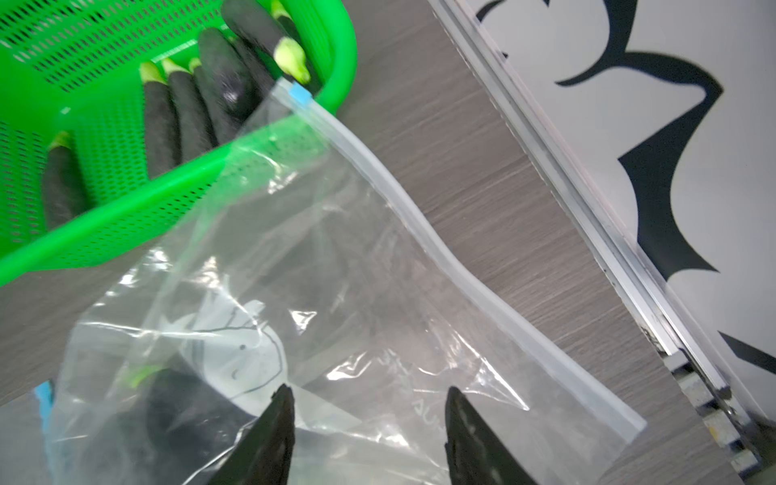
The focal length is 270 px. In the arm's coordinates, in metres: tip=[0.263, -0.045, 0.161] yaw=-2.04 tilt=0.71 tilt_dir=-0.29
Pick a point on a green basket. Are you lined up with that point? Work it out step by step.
Green basket: pixel (74, 46)
Going straight down, the gripper lands at: (399, 350)
Gap right in the image ≈ -0.329 m
Gap up in the image ≈ 0.275 m
Image right, in the arm's axes = (cos(yaw), sin(yaw)) = (cos(-2.04), sin(-2.04)) = (-0.452, -0.892)
Image up, in the arm's axes = (-sin(yaw), cos(yaw)) = (0.892, -0.452)
Move = gap right × image right + gap up × image up = -0.329 × (-0.452, -0.892) + 0.275 × (0.892, -0.452) = (0.394, 0.169) m
Target = tip + move = (0.263, -0.045) + (0.394, 0.169) = (0.657, 0.124) m
Distance to move = √(0.394² + 0.169²) = 0.429 m
Lined up (within 0.02 m)? 0.429 ≥ 0.02, so no
